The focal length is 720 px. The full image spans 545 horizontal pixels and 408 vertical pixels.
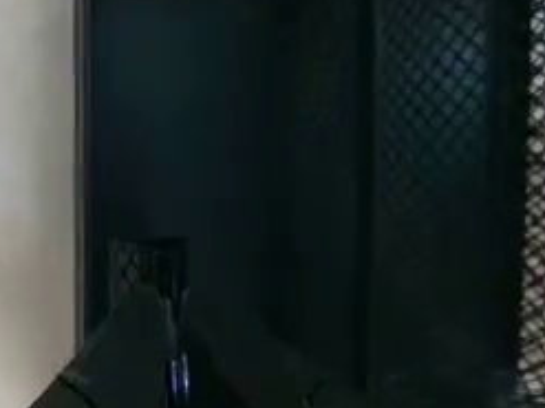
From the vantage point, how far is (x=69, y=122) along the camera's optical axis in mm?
155

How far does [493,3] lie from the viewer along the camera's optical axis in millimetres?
183

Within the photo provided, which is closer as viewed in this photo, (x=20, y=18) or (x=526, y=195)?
(x=20, y=18)

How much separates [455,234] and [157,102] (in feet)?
0.256

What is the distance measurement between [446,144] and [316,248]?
0.040m

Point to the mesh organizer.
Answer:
[230, 73]

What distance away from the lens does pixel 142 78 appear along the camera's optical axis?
0.159m

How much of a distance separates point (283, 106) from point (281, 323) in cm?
5.0

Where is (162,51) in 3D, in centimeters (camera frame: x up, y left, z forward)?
(3.4, 2.5, 16.0)

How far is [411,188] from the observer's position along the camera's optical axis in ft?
0.591

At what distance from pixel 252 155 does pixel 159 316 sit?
81 mm

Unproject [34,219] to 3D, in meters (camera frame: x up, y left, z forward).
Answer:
(-0.003, 0.053, 0.154)

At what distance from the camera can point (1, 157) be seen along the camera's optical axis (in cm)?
15.1

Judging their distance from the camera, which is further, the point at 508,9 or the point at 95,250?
the point at 508,9

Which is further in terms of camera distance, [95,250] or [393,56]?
[393,56]

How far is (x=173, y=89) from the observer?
161mm

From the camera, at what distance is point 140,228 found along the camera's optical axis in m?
0.161

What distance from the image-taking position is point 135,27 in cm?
15.8
